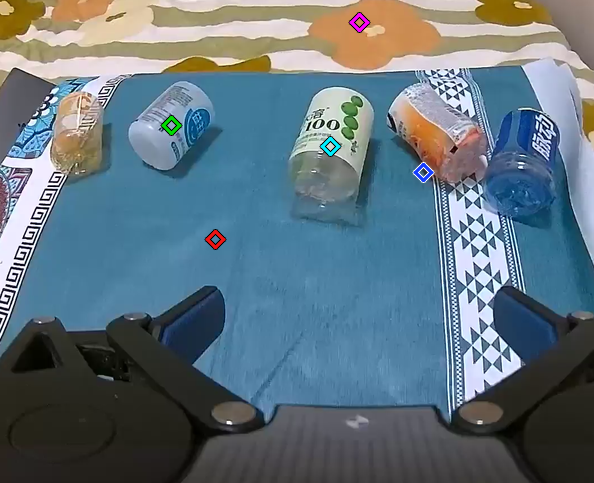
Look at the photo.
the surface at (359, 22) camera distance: 80.9 centimeters
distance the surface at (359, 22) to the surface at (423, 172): 59.6 centimeters
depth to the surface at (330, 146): 32.0 centimeters
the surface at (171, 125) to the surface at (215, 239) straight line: 11.3 centimeters
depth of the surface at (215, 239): 35.8 centimeters
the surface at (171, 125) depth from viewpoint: 36.4 centimeters
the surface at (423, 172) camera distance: 37.0 centimeters
